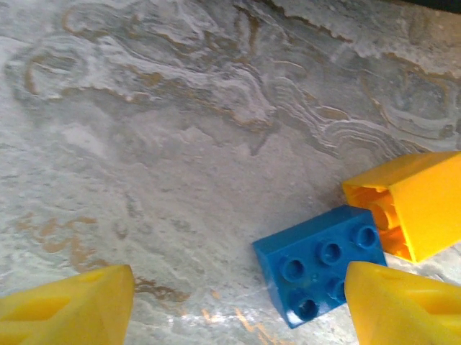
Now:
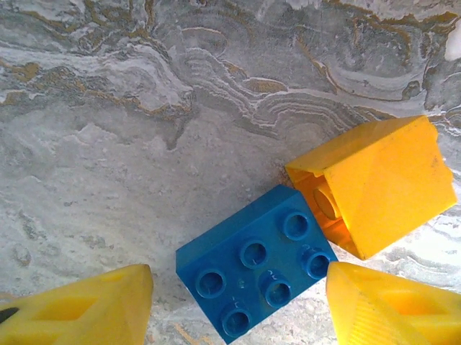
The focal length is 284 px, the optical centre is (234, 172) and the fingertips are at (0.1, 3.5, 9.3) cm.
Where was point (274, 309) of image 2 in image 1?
[338, 304]
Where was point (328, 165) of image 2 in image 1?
[393, 182]
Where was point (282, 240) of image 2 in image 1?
[352, 246]
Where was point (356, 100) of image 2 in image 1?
[402, 135]
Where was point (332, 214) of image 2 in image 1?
[385, 225]
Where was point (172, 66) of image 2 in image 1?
[263, 89]
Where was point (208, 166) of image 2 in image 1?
[281, 173]
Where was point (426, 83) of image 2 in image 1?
[458, 128]
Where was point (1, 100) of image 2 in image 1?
[129, 99]
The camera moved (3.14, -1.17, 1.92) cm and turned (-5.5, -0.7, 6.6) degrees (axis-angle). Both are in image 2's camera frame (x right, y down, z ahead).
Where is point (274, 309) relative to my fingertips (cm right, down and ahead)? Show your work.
Same point in image 1: (338, 304)
Lens distortion: small
With the camera's turn undone = (338, 304) rotated by (5.5, 0.7, -6.6) degrees = (351, 260)
Disparity in x = 351 - 274 = 77 px
Pixels from centre = 351 - 234 = 117 px
Depth = (focal length * move right - pixels from centre * move ahead) / disparity = (284 * 3.14 - 117 * 1.92) / 77 = (891.76 - 224.64) / 77 = 667.12 / 77 = 8.7 cm
Right of the camera = (x - centre x) * depth / focal length = (274 - 234) * 8.7 / 284 = 1.2 cm
Down from the camera = (y - centre y) * depth / focal length = (309 - 172) * 8.7 / 284 = 4.2 cm
Offset = (right, down, depth) - fingertips = (1.2, 4.2, 8.7) - (0.1, 3.5, 9.3) = (1.1, 0.7, -0.6) cm
If I closed now, would that point be between the fingertips? yes
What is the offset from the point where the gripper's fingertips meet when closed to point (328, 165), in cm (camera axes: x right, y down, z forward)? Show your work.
Same point in image 1: (393, 182)
Lens distortion: small
With the camera's turn undone = (393, 182) rotated by (5.5, 0.7, -6.6) degrees = (397, 136)
Disparity in x = 397 - 328 = 69 px
Pixels from centre = 397 - 234 = 163 px
Depth = (focal length * move right - pixels from centre * move ahead) / disparity = (284 * 3.14 - 163 * 1.92) / 69 = (891.76 - 312.96) / 69 = 578.8 / 69 = 8.4 cm
Right of the camera = (x - centre x) * depth / focal length = (328 - 234) * 8.4 / 284 = 2.8 cm
Down from the camera = (y - centre y) * depth / focal length = (165 - 172) * 8.4 / 284 = -0.2 cm
Offset = (right, down, depth) - fingertips = (2.8, -0.2, 8.4) - (0.1, 3.5, 9.3) = (2.7, -3.7, -0.9) cm
If I closed now, would that point be between the fingertips? no
